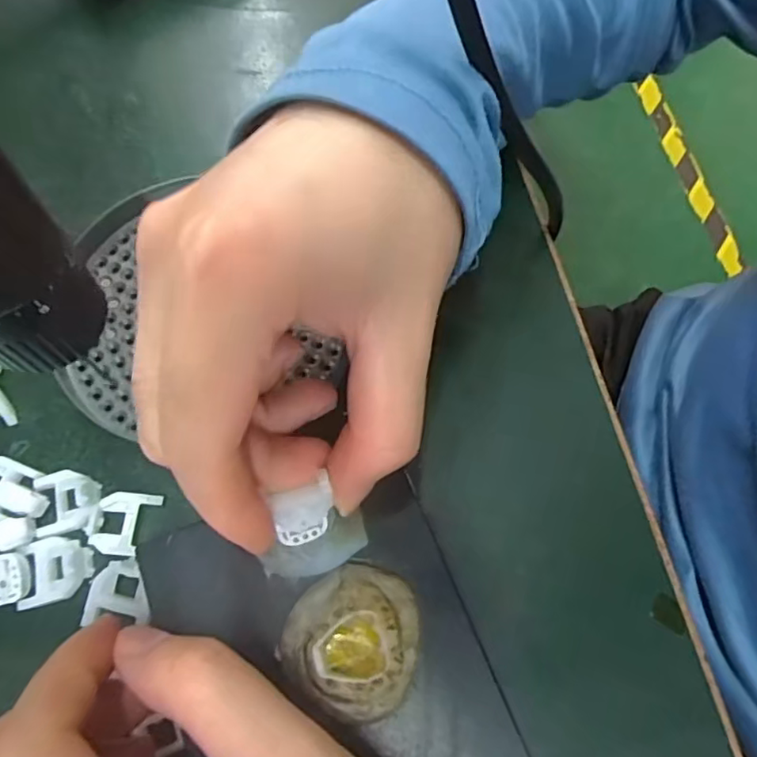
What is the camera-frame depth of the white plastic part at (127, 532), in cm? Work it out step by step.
Edges: (98, 504), (163, 503)
Real span across the view ≈ 2.3 cm
Span in pixels = √((163 - 98)² + (504 - 503)²) = 65 px
Focal length ≈ 590 px
Depth = focal length × real span / span in pixels = 590 × 2.3 / 65 = 20.9 cm
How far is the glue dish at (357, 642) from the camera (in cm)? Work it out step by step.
Edges: (352, 561), (353, 723)
Real span across the view ≈ 4.8 cm
Span in pixels = √((353 - 352)² + (723 - 561)²) = 162 px
Depth = focal length × real span / span in pixels = 590 × 4.8 / 162 = 17.5 cm
